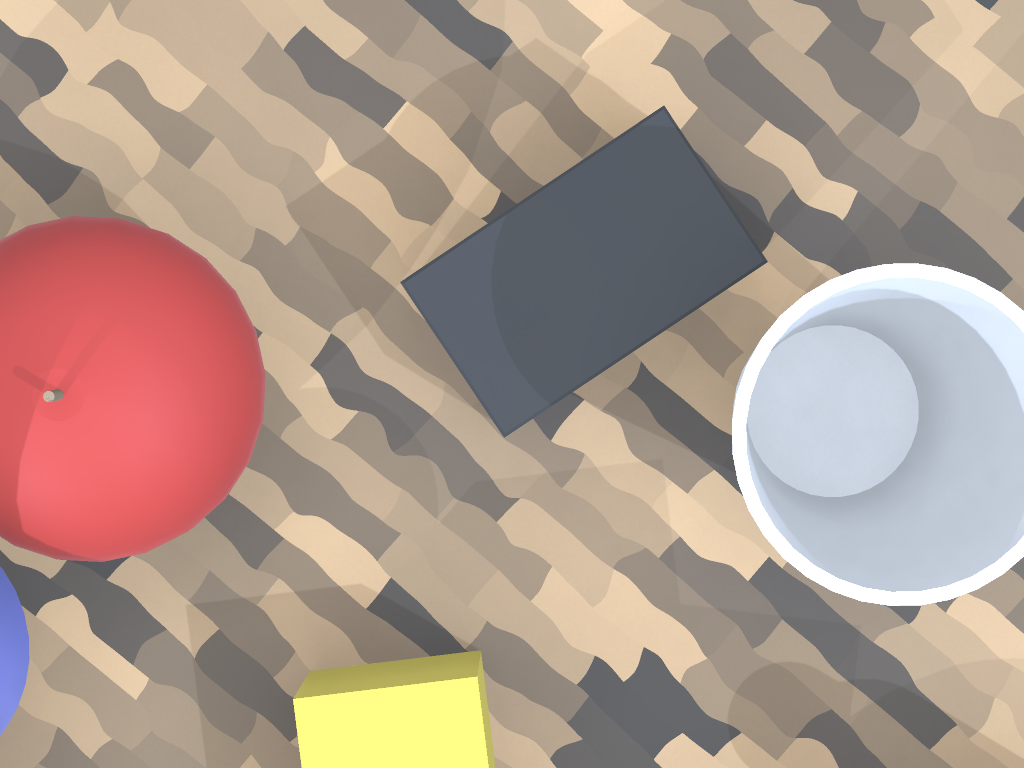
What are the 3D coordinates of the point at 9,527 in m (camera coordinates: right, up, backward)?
(-0.118, -0.034, -0.523)

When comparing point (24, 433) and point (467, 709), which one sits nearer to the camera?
point (24, 433)

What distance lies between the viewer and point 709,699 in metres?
0.585

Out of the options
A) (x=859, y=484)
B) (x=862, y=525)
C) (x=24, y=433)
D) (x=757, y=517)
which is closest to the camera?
(x=757, y=517)

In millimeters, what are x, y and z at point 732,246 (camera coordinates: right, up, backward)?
(53, 33, -538)

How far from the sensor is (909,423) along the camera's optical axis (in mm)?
578

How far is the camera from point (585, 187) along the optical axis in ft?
1.764

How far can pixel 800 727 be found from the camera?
585 millimetres

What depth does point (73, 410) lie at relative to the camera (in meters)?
0.506

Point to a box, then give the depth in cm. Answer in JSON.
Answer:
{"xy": [584, 271], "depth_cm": 53.8}

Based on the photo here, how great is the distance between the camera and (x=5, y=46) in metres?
0.581

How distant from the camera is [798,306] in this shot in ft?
1.538

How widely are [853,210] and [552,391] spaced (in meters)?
0.101

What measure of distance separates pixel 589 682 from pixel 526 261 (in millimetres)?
119

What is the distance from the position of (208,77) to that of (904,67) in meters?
0.181

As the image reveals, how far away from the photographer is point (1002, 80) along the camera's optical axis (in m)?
0.579

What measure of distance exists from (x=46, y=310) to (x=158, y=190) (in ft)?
0.268

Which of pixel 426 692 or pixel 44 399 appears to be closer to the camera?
pixel 44 399
